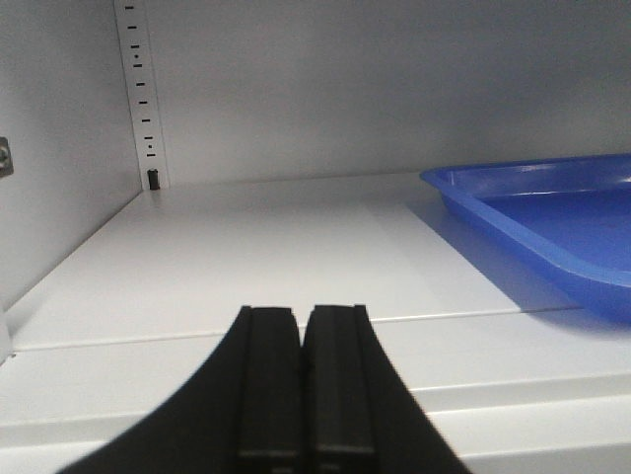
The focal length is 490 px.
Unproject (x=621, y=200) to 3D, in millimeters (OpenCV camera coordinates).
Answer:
(269, -13, 414)

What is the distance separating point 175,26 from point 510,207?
387 millimetres

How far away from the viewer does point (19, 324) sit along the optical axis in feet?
0.842

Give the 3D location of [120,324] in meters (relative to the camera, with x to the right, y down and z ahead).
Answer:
(-0.095, 0.056, 0.252)

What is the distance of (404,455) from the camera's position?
6.8 centimetres

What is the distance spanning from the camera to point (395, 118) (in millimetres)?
568

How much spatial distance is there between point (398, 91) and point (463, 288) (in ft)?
1.123

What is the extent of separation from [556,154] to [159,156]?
1.555ft

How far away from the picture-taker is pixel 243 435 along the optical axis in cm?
7.2

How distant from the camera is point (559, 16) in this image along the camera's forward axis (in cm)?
55.1

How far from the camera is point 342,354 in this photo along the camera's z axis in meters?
0.091

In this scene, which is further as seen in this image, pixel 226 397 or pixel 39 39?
pixel 39 39

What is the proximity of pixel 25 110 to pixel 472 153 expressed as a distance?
0.469m

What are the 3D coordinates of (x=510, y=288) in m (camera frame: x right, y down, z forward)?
(0.113, 0.040, 0.269)

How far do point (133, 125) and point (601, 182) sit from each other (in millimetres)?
476

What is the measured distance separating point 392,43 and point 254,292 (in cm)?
37.7

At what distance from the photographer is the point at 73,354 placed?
0.227m

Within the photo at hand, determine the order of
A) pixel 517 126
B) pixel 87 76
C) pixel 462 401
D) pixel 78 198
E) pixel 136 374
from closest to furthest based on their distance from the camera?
pixel 462 401 → pixel 136 374 → pixel 78 198 → pixel 87 76 → pixel 517 126

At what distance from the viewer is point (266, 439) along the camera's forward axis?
0.070m

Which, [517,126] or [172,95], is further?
[517,126]

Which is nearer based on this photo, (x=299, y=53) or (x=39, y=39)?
(x=39, y=39)

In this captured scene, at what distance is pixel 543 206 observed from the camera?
1.323 feet

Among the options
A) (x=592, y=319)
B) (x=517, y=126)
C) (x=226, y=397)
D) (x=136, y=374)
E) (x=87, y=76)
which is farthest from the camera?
(x=517, y=126)
